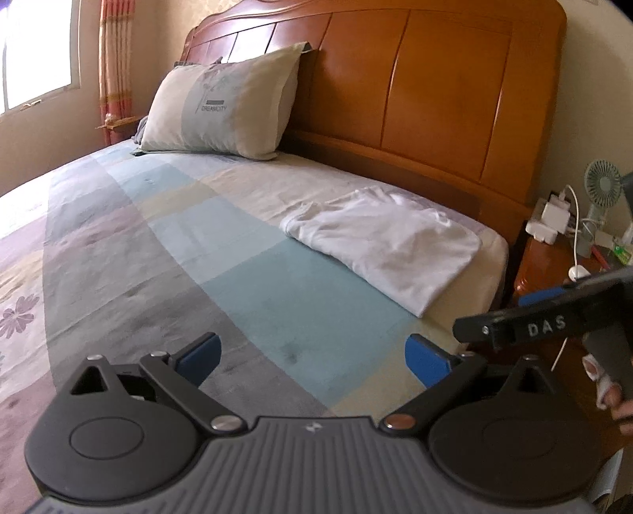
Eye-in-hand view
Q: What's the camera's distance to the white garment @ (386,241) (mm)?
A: 430 millimetres or so.
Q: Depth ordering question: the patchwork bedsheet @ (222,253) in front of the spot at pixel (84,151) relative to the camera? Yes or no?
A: yes
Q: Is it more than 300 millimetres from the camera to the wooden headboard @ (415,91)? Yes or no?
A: yes
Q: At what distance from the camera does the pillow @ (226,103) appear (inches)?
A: Close to 29.3 inches.
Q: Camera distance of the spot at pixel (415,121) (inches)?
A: I'd say 23.9 inches.
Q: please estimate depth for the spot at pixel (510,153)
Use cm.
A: I'd estimate 47.4 centimetres.
